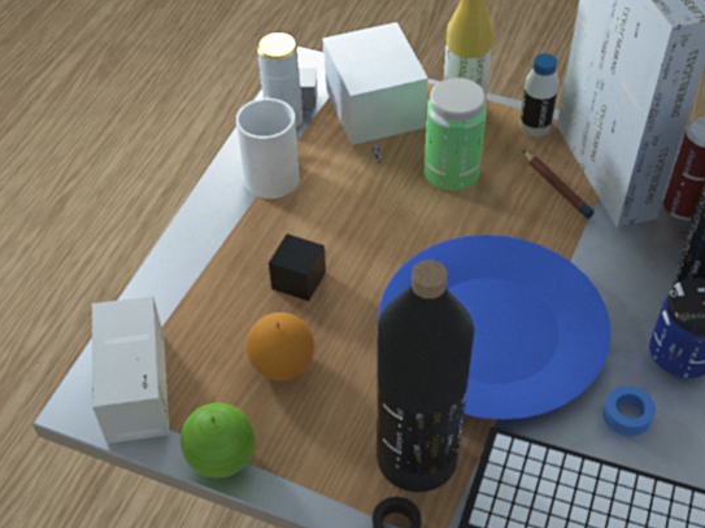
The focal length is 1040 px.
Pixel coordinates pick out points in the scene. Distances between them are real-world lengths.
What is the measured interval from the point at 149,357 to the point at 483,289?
412 millimetres

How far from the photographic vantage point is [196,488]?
1.11 metres

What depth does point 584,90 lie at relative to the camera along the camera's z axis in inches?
52.98

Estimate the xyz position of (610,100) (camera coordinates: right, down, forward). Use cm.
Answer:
(31.2, -19.7, 127.8)

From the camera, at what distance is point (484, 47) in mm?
1375

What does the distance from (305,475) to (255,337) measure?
0.532 feet

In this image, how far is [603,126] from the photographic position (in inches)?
51.78

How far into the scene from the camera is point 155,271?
51.33 inches

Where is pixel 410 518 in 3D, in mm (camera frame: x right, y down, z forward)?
(60, 263, 1072)

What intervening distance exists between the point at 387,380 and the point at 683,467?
1.211ft

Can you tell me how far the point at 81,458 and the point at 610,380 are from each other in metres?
1.08

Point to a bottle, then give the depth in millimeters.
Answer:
(539, 96), 1396 millimeters

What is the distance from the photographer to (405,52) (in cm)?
143.3

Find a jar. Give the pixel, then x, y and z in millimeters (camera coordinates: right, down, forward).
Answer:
(692, 327), at (363, 68, 1121)

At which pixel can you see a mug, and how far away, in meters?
(268, 155), 1.322 meters

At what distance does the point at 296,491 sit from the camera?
1.10 metres

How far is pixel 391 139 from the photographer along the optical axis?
145.1 cm

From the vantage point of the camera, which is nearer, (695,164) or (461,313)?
(461,313)

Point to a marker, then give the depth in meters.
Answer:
(560,186), 1.371 meters
